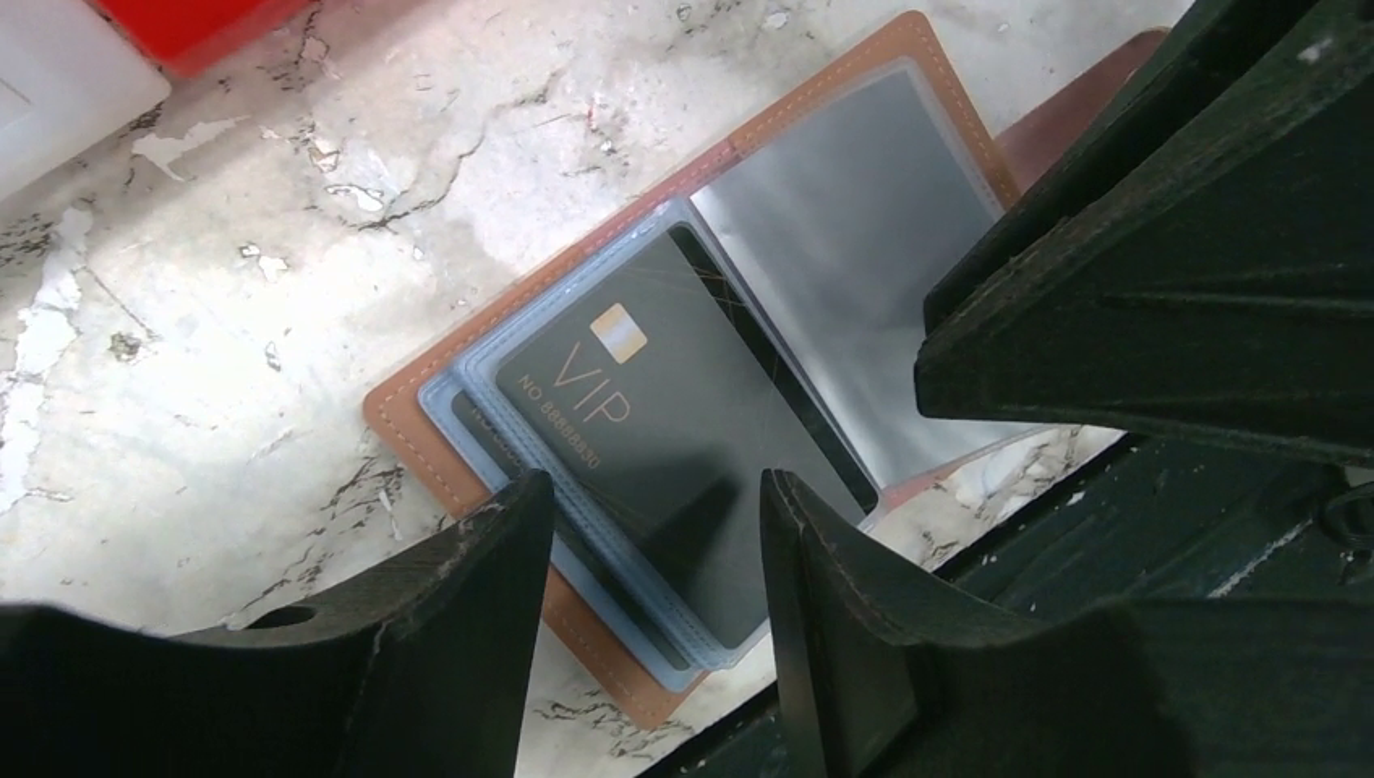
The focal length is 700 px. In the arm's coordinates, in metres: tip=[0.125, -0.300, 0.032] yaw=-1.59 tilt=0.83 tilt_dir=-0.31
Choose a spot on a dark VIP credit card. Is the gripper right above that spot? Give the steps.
Dark VIP credit card: pixel (650, 388)
Spot straight below the gripper: (644, 474)
Gap right in the image ≈ 0.002 m
Gap up in the image ≈ 0.020 m
Image right, in the arm's axes = (cos(yaw), sin(yaw)) = (cos(-1.59), sin(-1.59)) = (-0.019, -1.000)
Image up, in the arm's axes = (-sin(yaw), cos(yaw)) = (1.000, -0.019)
Move = gap right · image right + gap up · image up = 0.002 · (-0.019, -1.000) + 0.020 · (1.000, -0.019) = (0.020, -0.002) m
Target = tip + move = (0.125, -0.300) + (0.020, -0.002) = (0.145, -0.302) m
Length of the move = √(0.020² + (-0.002)²) = 0.02010 m
Lined up (within 0.02 m)? 0.02010 ≥ 0.02, so no
